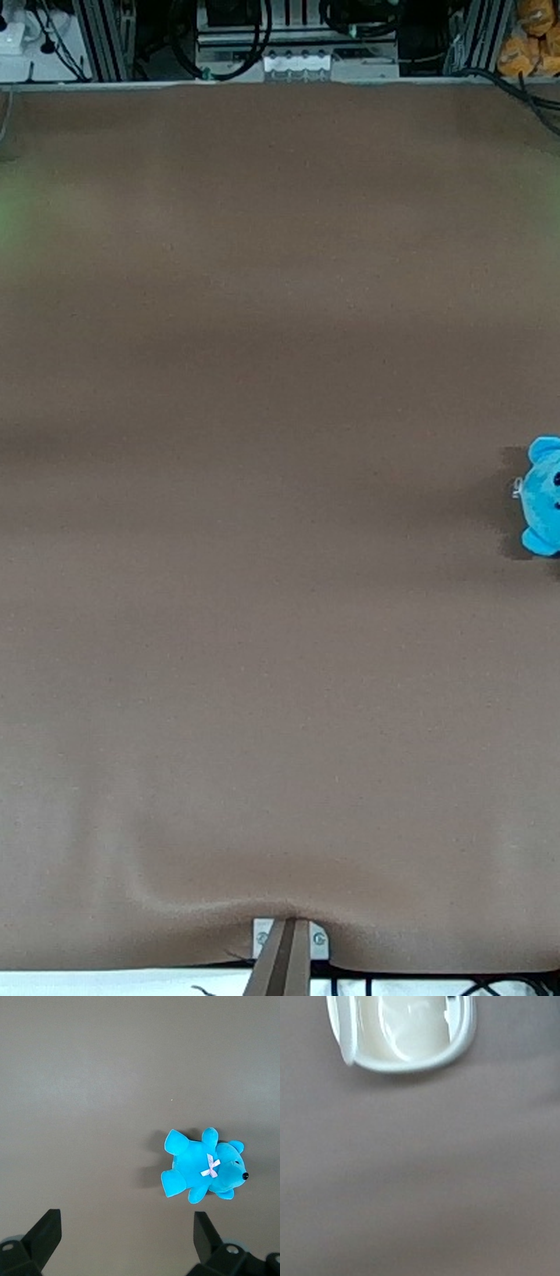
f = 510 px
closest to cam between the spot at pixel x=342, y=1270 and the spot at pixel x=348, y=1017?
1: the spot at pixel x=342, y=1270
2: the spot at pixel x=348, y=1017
2
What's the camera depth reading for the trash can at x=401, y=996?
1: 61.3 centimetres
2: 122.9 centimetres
1
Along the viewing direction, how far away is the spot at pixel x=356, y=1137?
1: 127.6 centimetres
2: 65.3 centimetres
2
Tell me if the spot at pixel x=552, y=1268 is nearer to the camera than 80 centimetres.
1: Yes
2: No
1
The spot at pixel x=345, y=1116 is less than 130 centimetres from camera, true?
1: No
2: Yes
2
